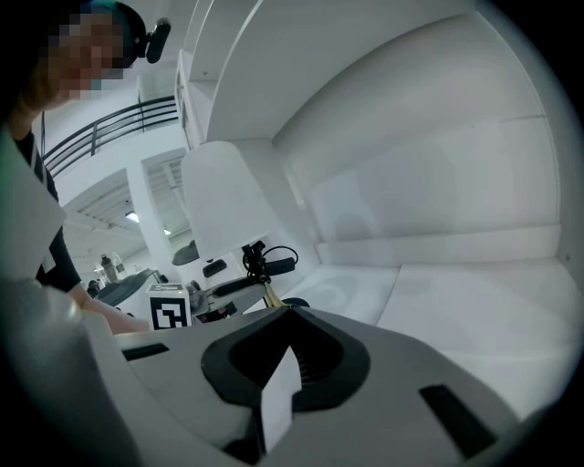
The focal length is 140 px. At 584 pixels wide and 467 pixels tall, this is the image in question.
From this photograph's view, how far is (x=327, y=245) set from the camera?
1.529 feet

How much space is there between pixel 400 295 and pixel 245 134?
0.57 metres

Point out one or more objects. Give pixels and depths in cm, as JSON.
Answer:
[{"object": "lamp shade", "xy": [224, 210], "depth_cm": 17.8}]

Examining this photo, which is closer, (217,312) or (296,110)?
(217,312)

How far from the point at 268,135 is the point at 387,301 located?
0.57 m

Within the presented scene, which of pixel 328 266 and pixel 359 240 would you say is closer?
pixel 359 240

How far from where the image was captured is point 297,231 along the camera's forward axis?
1.528 feet

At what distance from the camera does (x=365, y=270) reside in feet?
1.19

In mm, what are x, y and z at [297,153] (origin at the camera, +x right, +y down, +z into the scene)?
(16, -271, 415)

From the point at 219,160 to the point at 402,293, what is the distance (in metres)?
0.40

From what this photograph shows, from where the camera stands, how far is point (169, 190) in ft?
7.21

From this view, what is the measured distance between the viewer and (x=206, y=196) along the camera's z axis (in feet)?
0.57

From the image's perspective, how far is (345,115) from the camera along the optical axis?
25.9 centimetres

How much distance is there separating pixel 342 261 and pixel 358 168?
28.7 cm

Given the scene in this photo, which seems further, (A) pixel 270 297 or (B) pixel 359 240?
(B) pixel 359 240

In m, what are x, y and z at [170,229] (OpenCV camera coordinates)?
(-3.124, -0.161, 2.853)

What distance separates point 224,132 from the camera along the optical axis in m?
0.30

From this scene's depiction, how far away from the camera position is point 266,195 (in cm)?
40.9
